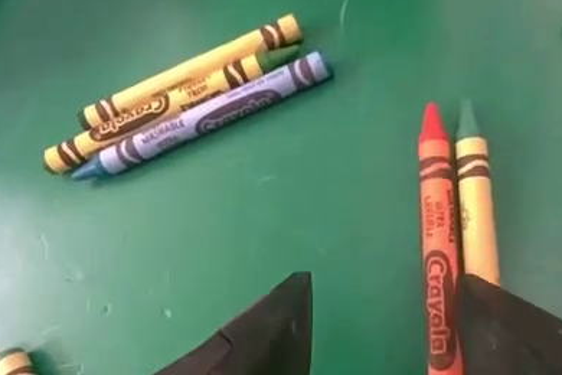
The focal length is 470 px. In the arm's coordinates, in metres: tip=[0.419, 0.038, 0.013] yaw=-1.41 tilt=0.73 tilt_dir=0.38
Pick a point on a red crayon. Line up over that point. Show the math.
Red crayon: pixel (437, 280)
Spot straight below the gripper: (392, 304)
Gap right in the picture ≈ 0.013 m
Gap up in the picture ≈ 0.004 m
Picture right, in the arm's axes = (cos(yaw), sin(yaw)) = (cos(-1.41), sin(-1.41)) = (0.160, -0.987)
Picture up, in the arm's axes = (-sin(yaw), cos(yaw)) = (0.987, 0.160)
Move = gap right × picture right + gap up × picture up = 0.013 × (0.160, -0.987) + 0.004 × (0.987, 0.160) = (0.006, -0.012) m
Target = tip + move = (0.419, 0.038) + (0.006, -0.012) = (0.425, 0.026) m
Length of the move = √(0.006² + (-0.012)²) = 0.013 m
Lined up before moving (within 0.02 m)? 0.013 < 0.02, so yes
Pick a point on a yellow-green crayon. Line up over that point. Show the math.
Yellow-green crayon: pixel (474, 208)
Spot straight below the gripper: (392, 304)
Gap right in the picture ≈ 0.023 m
Gap up in the picture ≈ 0.023 m
Picture right, in the arm's axes = (cos(yaw), sin(yaw)) = (cos(-1.41), sin(-1.41)) = (0.160, -0.987)
Picture up, in the arm's axes = (-sin(yaw), cos(yaw)) = (0.987, 0.160)
Move = gap right × picture right + gap up × picture up = 0.023 × (0.160, -0.987) + 0.023 × (0.987, 0.160) = (0.026, -0.019) m
Target = tip + move = (0.419, 0.038) + (0.026, -0.019) = (0.445, 0.019) m
Length of the move = √(0.026² + (-0.019)²) = 0.032 m
Lined up before moving (within 0.02 m)? 0.032 ≥ 0.02, so no
